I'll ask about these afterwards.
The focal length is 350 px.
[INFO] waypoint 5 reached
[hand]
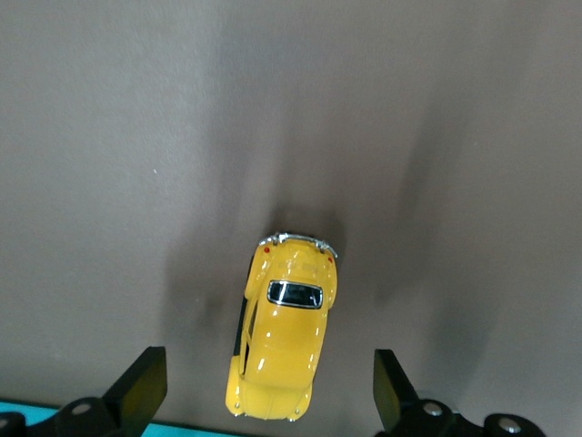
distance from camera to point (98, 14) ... 16 cm
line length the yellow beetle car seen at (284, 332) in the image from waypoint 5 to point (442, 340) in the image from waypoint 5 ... 11 cm
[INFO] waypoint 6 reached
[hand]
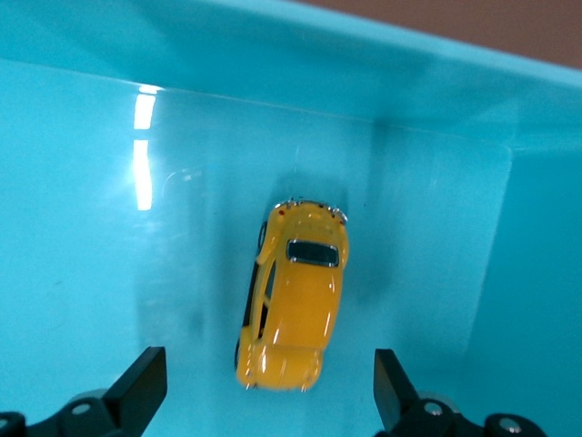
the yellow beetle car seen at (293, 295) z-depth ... 16 cm
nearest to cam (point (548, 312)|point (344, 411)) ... point (548, 312)
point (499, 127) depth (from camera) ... 17 cm
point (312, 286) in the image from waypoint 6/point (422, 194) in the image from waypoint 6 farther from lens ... point (422, 194) in the image from waypoint 6
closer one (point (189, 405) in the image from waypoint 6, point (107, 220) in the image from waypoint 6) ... point (107, 220) in the image from waypoint 6
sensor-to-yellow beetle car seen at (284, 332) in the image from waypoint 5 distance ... 17 cm
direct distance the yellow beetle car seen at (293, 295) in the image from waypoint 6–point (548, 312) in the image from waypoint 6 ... 14 cm
